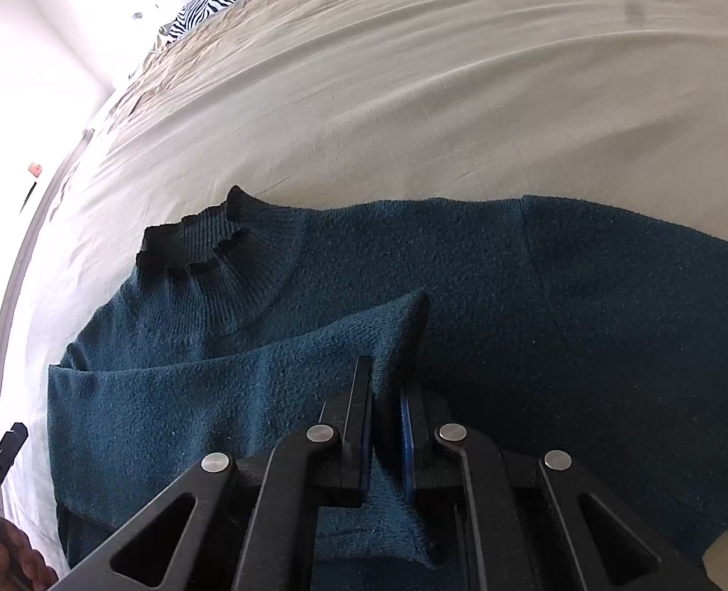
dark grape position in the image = dark grape not visible
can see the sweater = yes
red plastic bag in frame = no
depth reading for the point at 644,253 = 112 mm
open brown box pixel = not visible
